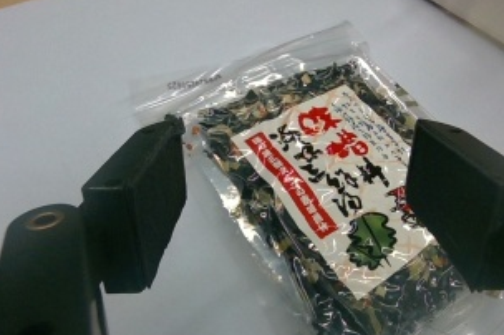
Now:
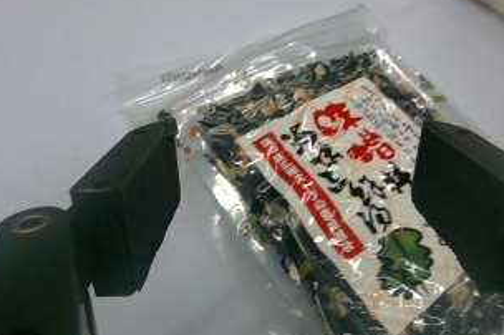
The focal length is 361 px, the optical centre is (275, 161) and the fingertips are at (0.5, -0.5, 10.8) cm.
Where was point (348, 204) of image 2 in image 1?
[324, 192]
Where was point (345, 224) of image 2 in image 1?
[322, 208]
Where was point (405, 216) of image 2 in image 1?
[374, 203]
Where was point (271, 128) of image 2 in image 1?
[261, 128]
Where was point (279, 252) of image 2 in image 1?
[264, 231]
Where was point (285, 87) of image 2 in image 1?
[275, 93]
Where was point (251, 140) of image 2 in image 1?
[244, 138]
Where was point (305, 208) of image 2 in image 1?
[288, 194]
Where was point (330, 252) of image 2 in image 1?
[308, 230]
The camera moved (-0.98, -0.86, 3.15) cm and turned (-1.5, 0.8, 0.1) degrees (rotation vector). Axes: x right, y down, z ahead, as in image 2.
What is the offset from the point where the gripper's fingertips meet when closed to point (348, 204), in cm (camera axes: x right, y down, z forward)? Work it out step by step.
Match in image 1: (324, 192)
Lens distortion: small
Corrected for the turn = (324, 192) rotated by (1.5, -0.8, -0.1) degrees = (319, 182)
Shift in x = 319 − 348 = -29 px
Pixels from centre = 319 − 275 = 44 px
Depth = (focal length × move right − pixels from centre × move ahead) / shift = (361 × (-0.98) − 44 × 3.15) / (-29) = (-353.78 − 138.6) / (-29) = -492.38 / (-29) = 17.0 cm
Right of the camera = (x − centre x) × depth / focal length = (348 − 275) × 17.0 / 361 = 3.4 cm
Down from the camera = (y − centre y) × depth / focal length = (204 − 161) × 17.0 / 361 = 2.0 cm
Offset = (right, down, depth) − fingertips = (3.4, 2.0, 17.0) − (0.5, -0.5, 10.8) = (2.9, 2.5, 6.2) cm
Between the fingers? no
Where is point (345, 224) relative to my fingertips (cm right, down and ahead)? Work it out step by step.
Match in image 1: (322, 208)
Lens distortion: small
Corrected for the turn = (322, 208) rotated by (1.5, -0.8, -0.1) degrees = (317, 198)
Shift in x = 317 − 345 = -28 px
Pixels from centre = 317 − 275 = 42 px
Depth = (focal length × move right − pixels from centre × move ahead) / shift = (361 × (-0.98) − 42 × 3.15) / (-28) = (-353.78 − 132.3) / (-28) = -486.08 / (-28) = 17.4 cm
Right of the camera = (x − centre x) × depth / focal length = (345 − 275) × 17.4 / 361 = 3.4 cm
Down from the camera = (y − centre y) × depth / focal length = (224 − 161) × 17.4 / 361 = 3.0 cm
Offset = (right, down, depth) − fingertips = (3.4, 3.0, 17.4) − (0.5, -0.5, 10.8) = (2.9, 3.5, 6.6) cm
Between the fingers? no
